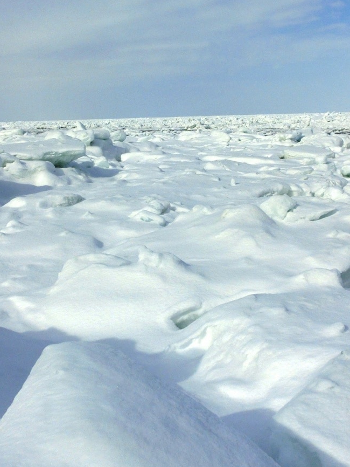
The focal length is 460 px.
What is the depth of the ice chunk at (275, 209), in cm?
448.0
